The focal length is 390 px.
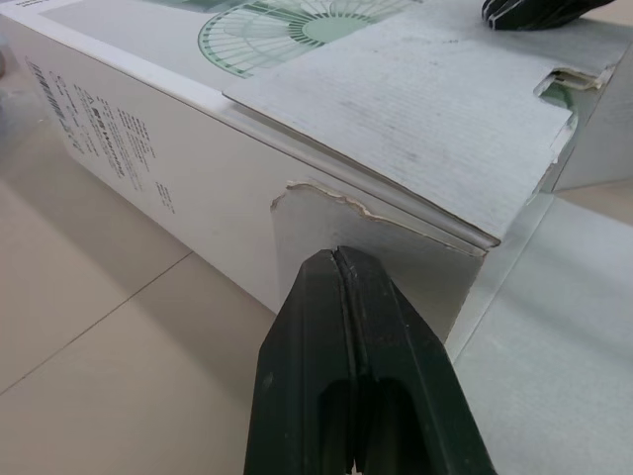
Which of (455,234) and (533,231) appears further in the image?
(533,231)

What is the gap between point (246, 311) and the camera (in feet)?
0.54

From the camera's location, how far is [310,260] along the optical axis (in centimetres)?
9.6

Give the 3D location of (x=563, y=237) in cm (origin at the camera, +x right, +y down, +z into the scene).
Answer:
(11.9, 0.2, 18.8)

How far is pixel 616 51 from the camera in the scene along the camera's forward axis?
137 mm

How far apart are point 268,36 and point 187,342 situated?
4.92 inches

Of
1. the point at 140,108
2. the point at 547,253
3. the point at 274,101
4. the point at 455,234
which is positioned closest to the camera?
the point at 455,234

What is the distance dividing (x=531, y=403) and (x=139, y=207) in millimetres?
195

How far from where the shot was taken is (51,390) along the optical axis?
0.466ft

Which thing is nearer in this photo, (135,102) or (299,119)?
(299,119)

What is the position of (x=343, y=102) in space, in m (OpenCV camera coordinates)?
(0.007, -0.036, 0.106)

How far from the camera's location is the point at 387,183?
8.6 centimetres

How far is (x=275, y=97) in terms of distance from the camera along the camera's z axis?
4.21 inches

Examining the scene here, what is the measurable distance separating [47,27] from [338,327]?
18.3 cm

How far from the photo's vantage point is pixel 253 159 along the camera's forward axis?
109mm

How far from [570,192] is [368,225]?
0.17m

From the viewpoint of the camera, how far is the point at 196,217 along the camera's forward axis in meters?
0.16

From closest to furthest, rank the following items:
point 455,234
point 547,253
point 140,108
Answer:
1. point 455,234
2. point 140,108
3. point 547,253

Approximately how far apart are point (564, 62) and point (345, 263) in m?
0.11

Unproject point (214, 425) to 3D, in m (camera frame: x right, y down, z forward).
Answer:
(-0.035, 0.065, 0.132)

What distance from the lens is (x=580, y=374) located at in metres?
0.14

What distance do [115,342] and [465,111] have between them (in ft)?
0.50

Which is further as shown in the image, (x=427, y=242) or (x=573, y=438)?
(x=573, y=438)
